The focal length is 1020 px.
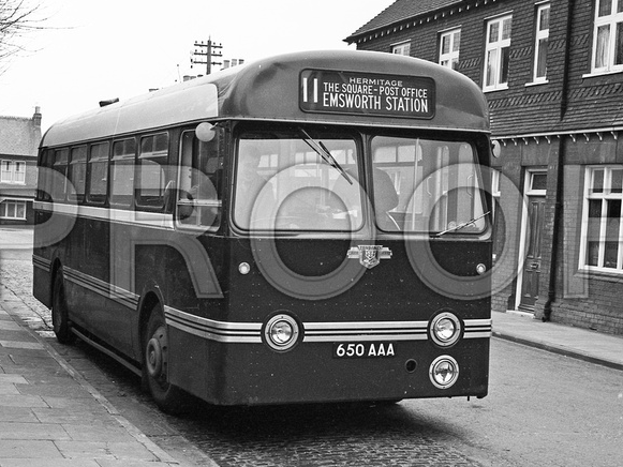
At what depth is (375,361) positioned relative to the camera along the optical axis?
8.23 meters

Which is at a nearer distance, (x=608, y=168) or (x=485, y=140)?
(x=485, y=140)

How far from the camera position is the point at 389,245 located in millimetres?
8295

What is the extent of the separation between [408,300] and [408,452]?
1228mm

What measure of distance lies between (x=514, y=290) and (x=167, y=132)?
52.5 feet

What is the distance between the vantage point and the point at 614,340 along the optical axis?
19.0 metres

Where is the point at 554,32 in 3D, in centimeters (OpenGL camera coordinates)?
(540, 446, -2262)

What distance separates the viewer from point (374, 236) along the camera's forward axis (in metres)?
8.25

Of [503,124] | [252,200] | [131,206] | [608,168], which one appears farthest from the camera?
[503,124]

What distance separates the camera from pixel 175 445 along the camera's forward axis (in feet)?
27.3

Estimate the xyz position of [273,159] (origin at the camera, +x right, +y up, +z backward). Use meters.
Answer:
(-0.30, 0.59, -8.03)

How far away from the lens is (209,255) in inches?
320

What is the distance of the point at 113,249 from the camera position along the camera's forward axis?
11035mm

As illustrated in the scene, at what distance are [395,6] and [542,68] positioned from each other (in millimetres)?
10191

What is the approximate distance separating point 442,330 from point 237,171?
2.18m

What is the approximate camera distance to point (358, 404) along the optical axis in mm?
10235

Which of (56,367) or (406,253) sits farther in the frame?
(56,367)

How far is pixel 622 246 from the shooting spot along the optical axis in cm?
2012

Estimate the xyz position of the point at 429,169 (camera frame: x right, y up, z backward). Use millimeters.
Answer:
(984, 532, -8487)

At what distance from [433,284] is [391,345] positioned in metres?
0.64

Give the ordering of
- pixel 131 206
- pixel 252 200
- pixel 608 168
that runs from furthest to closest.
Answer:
pixel 608 168
pixel 131 206
pixel 252 200

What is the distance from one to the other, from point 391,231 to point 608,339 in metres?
12.1
